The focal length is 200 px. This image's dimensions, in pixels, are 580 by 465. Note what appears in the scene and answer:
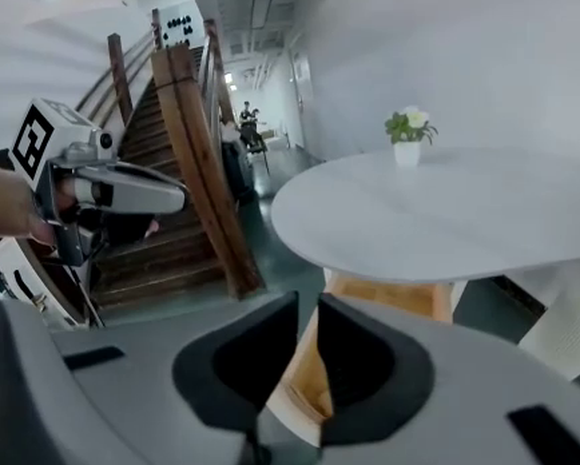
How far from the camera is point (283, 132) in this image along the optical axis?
423.5 centimetres

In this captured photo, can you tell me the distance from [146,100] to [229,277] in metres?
2.99

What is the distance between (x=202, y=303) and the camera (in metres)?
1.28

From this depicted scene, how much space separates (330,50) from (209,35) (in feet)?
5.21

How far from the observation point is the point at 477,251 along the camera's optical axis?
0.19 m

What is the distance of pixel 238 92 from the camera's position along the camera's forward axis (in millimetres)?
3467

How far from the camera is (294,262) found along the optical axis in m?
1.49

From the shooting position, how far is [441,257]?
0.678 feet

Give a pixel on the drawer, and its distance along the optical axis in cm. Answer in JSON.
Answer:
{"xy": [397, 299], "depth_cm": 41.7}

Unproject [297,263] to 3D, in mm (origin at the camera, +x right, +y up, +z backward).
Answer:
(51, -228, -1470)

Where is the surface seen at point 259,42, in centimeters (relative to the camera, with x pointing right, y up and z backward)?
(-68.9, 357.7, -279.8)

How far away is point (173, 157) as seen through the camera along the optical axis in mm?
1780

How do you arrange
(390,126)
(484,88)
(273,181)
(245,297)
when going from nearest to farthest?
(390,126), (484,88), (245,297), (273,181)

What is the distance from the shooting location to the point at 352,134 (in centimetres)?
188.7

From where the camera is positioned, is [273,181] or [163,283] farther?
[273,181]

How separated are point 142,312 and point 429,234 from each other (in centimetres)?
169.5

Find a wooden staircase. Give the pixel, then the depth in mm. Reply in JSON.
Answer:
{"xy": [191, 171], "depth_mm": 842}

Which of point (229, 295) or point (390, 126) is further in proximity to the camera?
point (229, 295)

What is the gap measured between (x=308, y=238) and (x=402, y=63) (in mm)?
1386
